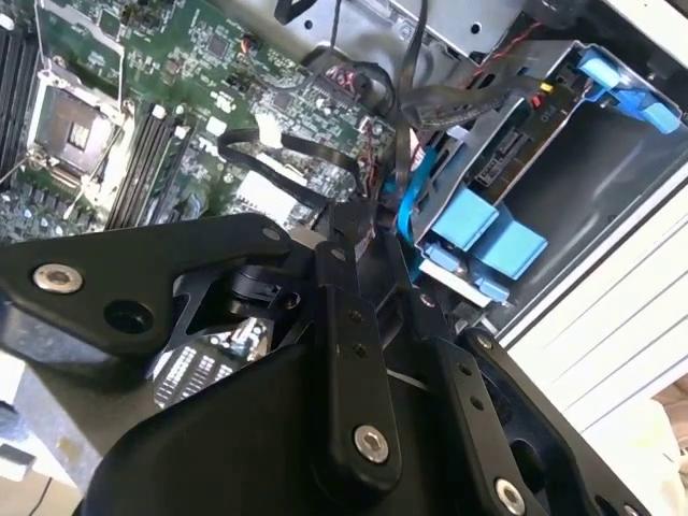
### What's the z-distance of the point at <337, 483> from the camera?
Approximately 2in

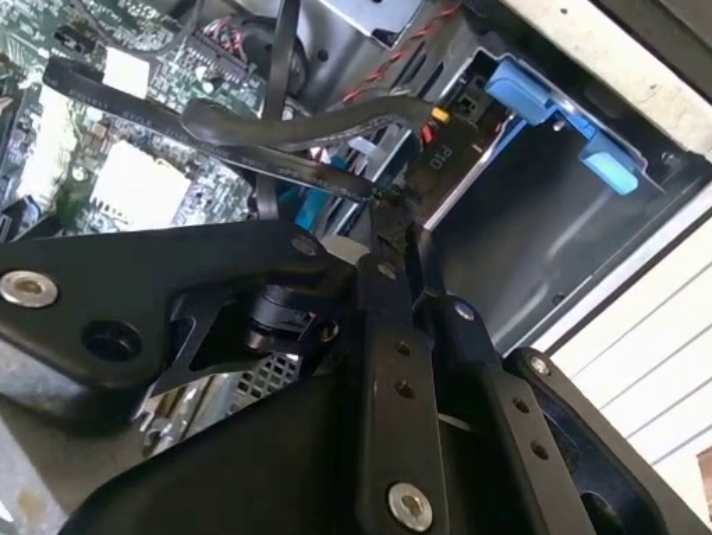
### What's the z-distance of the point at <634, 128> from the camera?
Approximately 6in

